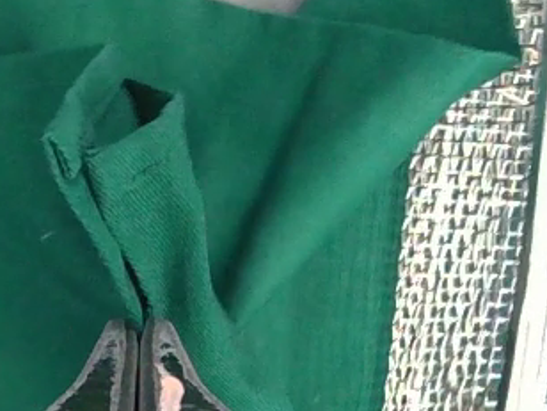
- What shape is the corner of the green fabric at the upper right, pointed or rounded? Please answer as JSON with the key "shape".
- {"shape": "pointed"}
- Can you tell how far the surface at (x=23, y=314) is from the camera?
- About 21.4 cm.
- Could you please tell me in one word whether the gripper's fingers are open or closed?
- Closed
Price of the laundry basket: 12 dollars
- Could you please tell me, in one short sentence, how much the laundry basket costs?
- The laundry basket costs 12 dollars.
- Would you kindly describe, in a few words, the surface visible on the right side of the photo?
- A shiny, silvery woven surface
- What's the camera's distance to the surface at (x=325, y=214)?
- About 22.0 cm.
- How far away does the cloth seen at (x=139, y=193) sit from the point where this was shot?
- About 14.8 cm.
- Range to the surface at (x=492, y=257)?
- About 28.2 cm.
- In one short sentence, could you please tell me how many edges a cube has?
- A cube has twelve edges.
